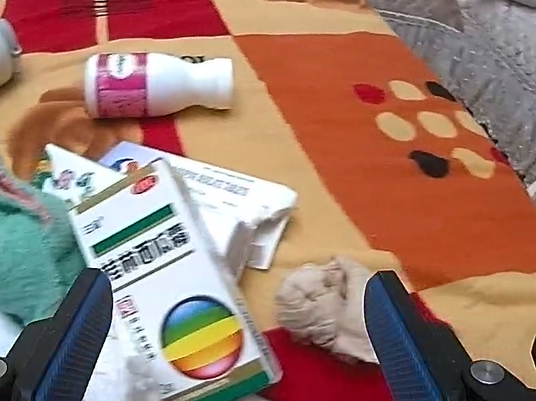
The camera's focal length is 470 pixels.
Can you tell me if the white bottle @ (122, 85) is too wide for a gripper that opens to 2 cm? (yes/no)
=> yes
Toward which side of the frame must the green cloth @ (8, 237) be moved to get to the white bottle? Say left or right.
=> right
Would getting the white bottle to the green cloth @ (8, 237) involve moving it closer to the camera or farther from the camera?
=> closer
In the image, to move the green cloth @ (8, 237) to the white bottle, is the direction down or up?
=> up
